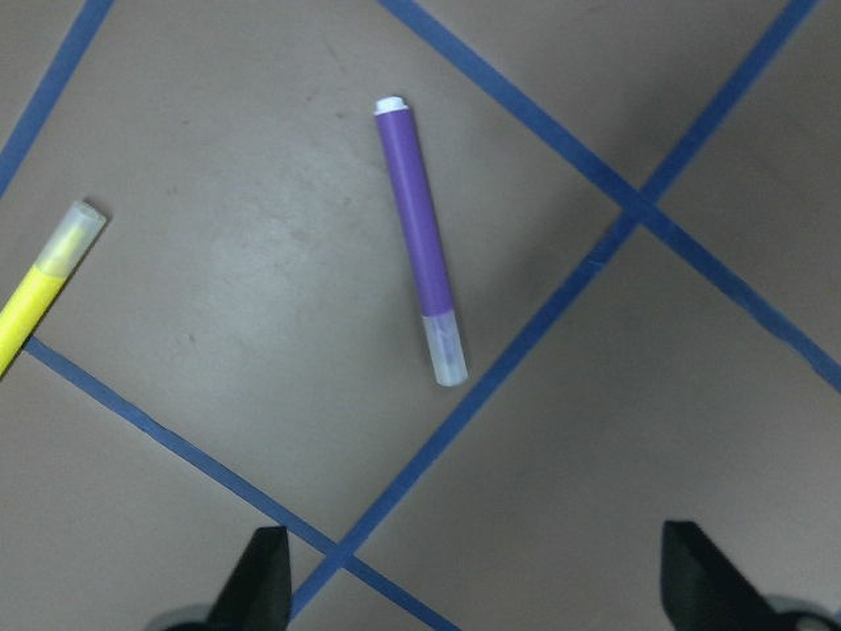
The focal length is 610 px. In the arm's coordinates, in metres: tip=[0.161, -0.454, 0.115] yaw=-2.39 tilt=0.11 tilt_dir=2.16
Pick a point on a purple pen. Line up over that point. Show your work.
Purple pen: pixel (396, 121)
Spot straight below the gripper: (457, 378)
Error right in the image ≈ -0.025 m
Error up in the image ≈ 0.115 m
Image right, in the arm's axes = (cos(yaw), sin(yaw)) = (cos(-2.39), sin(-2.39)) = (-0.731, -0.683)
Image up, in the arm's axes = (-sin(yaw), cos(yaw)) = (0.683, -0.731)
Move = error right × image right + error up × image up = -0.025 × (-0.731, -0.683) + 0.115 × (0.683, -0.731) = (0.097, -0.067) m
Goal = tip + move = (0.161, -0.454) + (0.097, -0.067) = (0.258, -0.521) m
Distance to move = √(0.097² + (-0.067)²) = 0.118 m
Lined up to begin with (within 0.02 m)? 0.118 ≥ 0.02, so no
